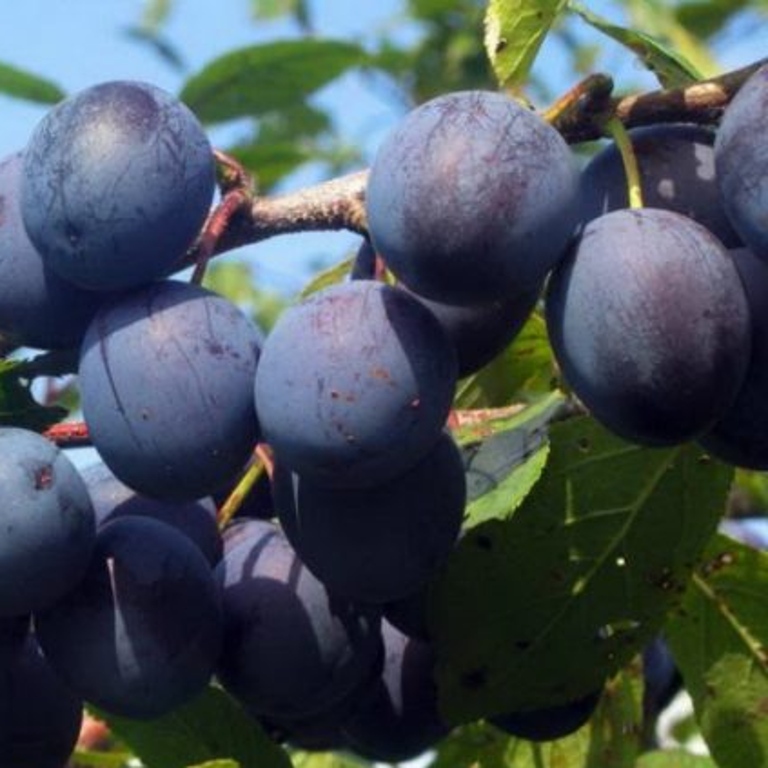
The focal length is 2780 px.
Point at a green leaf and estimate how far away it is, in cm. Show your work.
Position in the image: (571, 574)
Endpoints: (443, 712), (694, 447)
Span in the image = sqrt((694 - 443)**2 + (712 - 447)**2) = 365 px
True span ~ 5.5 cm
Depth = focal length * true span / span in the image = 2780 * 5.5 / 365 = 41.9 cm
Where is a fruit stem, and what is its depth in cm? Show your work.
Position in the image: (224, 211)
Endpoints: (195, 284), (238, 162)
Span in the image = sqrt((238 - 195)**2 + (284 - 162)**2) = 129 px
True span ~ 1.8 cm
Depth = focal length * true span / span in the image = 2780 * 1.8 / 129 = 38.8 cm
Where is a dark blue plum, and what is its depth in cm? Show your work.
Position in the image: (650, 325)
Endpoints: (623, 211), (676, 443)
Span in the image = sqrt((676 - 623)**2 + (443 - 211)**2) = 238 px
True span ~ 3.0 cm
Depth = focal length * true span / span in the image = 2780 * 3.0 / 238 = 35.0 cm
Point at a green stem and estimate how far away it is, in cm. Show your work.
Position in the image: (627, 162)
Endpoints: (614, 118), (640, 207)
Span in the image = sqrt((640 - 614)**2 + (207 - 118)**2) = 93 px
True span ~ 1.2 cm
Depth = focal length * true span / span in the image = 2780 * 1.2 / 93 = 35.9 cm
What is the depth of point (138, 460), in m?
0.365
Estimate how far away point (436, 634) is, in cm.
40.8
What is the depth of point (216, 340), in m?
0.365
